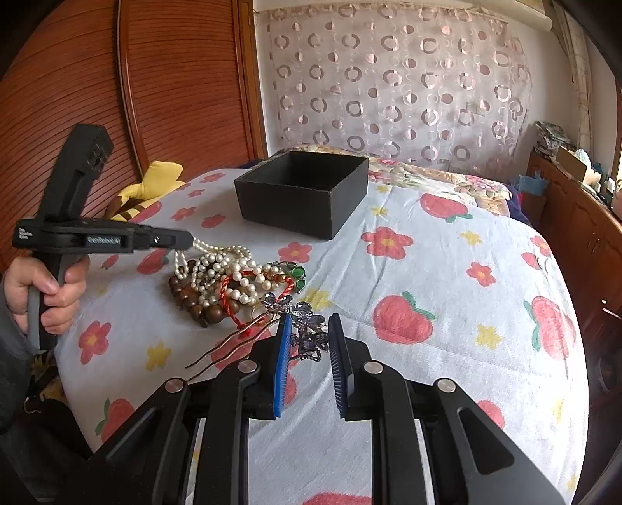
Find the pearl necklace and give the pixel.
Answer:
[218, 264]

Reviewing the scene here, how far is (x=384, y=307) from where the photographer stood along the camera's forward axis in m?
0.184

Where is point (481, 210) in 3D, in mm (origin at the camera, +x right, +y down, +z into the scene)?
(267, -80, 296)

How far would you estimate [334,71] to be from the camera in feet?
5.084

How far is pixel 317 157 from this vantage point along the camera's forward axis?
12.97 inches

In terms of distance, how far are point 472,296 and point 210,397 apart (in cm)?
21.6

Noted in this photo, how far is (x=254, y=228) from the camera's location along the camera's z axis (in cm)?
28.6

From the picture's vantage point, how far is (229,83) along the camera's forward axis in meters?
0.960

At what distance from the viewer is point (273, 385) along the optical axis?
0.074 meters

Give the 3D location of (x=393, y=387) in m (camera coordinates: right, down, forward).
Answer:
(0.027, 0.041, 0.067)

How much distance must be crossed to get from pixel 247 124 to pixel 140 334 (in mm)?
1367

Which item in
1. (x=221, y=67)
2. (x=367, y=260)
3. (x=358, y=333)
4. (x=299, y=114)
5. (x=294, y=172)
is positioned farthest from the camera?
(x=299, y=114)

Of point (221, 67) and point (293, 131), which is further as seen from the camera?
point (293, 131)

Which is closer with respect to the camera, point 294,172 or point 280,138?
point 294,172

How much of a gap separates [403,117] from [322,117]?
0.722 metres

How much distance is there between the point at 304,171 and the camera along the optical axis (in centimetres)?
35.0

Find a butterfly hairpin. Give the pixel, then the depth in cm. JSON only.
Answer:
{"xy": [307, 330], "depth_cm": 12.8}

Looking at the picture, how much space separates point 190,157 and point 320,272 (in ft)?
3.391

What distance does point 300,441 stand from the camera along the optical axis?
0.366 feet

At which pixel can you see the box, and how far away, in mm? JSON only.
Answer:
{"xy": [307, 190], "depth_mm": 227}
